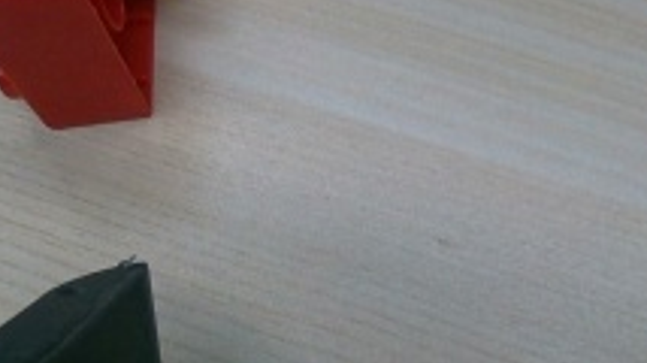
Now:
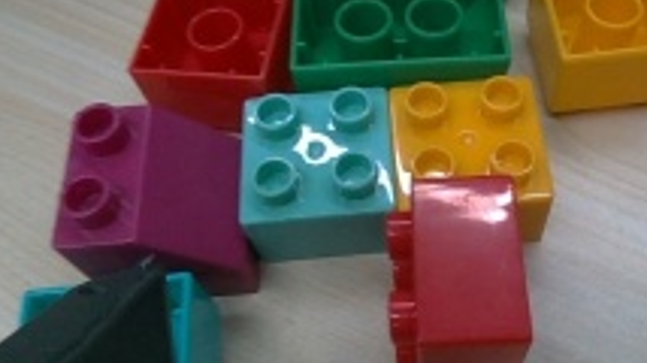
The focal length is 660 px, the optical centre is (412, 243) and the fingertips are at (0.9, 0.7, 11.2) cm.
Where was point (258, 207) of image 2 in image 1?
out of view
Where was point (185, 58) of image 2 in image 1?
out of view
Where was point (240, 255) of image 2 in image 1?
out of view
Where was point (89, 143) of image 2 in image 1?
out of view
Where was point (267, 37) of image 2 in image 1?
out of view
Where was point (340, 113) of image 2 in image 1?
out of view
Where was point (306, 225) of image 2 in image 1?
out of view
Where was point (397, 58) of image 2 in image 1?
out of view
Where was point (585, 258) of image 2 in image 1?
[247, 0]
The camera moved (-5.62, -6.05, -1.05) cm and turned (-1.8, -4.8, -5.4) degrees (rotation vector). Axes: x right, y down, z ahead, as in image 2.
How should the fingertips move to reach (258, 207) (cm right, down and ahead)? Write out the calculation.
Match in image 1: out of view, so can't triangulate
Depth ≈ 13.3 cm
Right of the camera = (x − centre x) × depth / focal length = (258 − 412) × 13.3 / 660 = -3.1 cm
Down from the camera = (y − centre y) × depth / focal length = (207 − 243) × 13.3 / 660 = -0.7 cm
Offset = (right, down, depth) − fingertips = (-3.1, -0.7, 13.3) − (0.9, 0.7, 11.2) = (-4.0, -1.4, 2.1) cm
Would the fingertips close on that exact spot? no
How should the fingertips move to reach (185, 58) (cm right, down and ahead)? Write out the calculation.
Match in image 1: out of view, so can't triangulate
Depth ≈ 15.8 cm
Right of the camera = (x − centre x) × depth / focal length = (185 − 412) × 15.8 / 660 = -5.4 cm
Down from the camera = (y − centre y) × depth / focal length = (58 − 243) × 15.8 / 660 = -4.4 cm
Offset = (right, down, depth) − fingertips = (-5.4, -4.4, 15.8) − (0.9, 0.7, 11.2) = (-6.3, -5.1, 4.6) cm
Would the fingertips close on that exact spot? no
